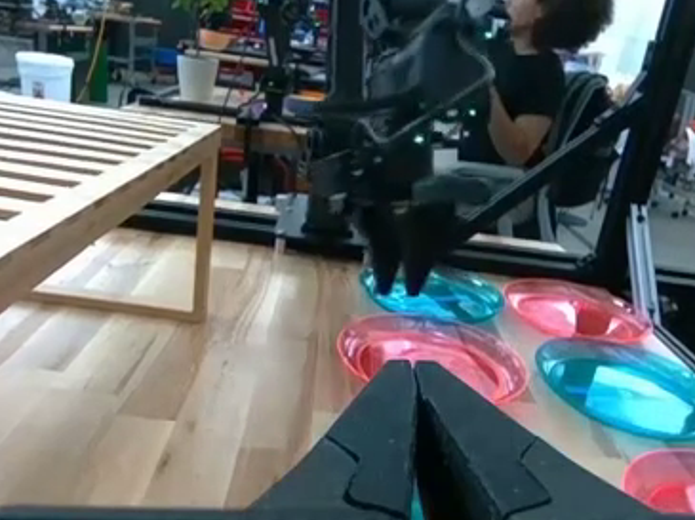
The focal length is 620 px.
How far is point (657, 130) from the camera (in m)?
0.733
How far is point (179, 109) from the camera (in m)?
1.800
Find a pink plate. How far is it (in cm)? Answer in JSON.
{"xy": [381, 340], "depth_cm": 55.7}
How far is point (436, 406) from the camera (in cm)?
8.4
